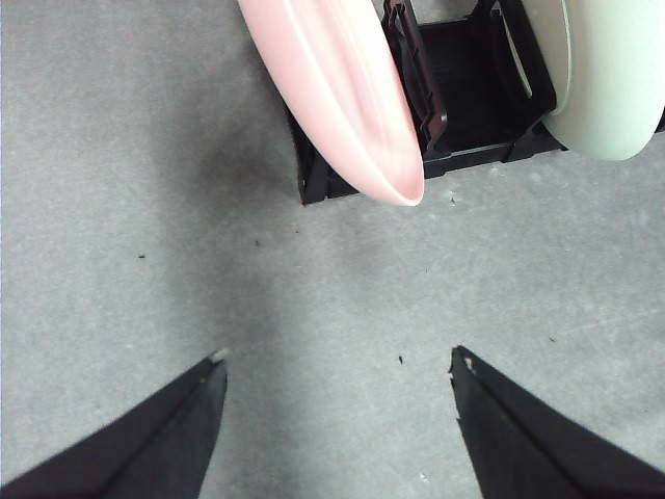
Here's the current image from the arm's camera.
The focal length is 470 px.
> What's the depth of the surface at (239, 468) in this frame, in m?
0.286
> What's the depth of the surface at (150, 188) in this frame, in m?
0.315
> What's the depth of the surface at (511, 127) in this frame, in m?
0.343
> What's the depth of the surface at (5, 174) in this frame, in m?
0.302
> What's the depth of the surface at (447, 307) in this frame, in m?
0.330
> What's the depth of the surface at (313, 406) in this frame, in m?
0.300
